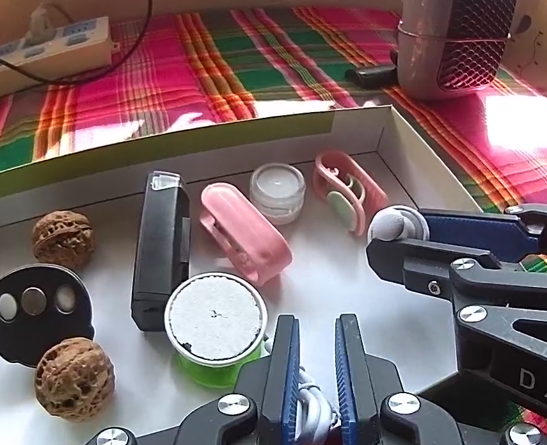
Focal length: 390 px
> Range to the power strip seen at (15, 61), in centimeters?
Approximately 27.2 centimeters.
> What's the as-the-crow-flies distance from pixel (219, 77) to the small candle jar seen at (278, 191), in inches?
Approximately 6.3 inches.
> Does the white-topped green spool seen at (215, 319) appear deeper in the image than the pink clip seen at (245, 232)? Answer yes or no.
No.
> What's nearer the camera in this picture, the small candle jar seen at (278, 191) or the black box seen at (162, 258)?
The black box.
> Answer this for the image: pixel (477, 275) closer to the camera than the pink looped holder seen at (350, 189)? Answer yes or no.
Yes.
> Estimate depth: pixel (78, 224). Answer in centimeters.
Approximately 15.9 centimeters.
